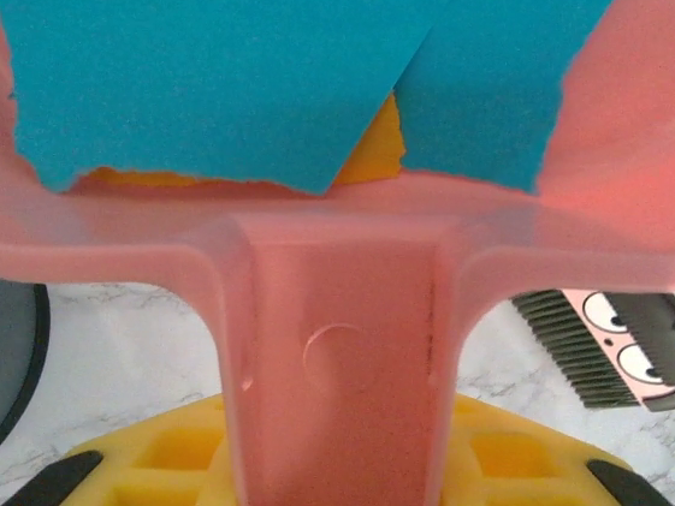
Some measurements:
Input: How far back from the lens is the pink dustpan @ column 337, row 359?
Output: Around 5.8 cm
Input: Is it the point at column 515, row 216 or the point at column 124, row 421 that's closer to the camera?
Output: The point at column 515, row 216
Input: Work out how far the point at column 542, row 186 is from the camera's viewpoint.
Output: Around 7.1 cm
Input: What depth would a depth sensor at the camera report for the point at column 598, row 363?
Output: Around 38.4 cm
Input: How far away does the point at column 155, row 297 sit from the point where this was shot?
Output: Around 34.5 cm
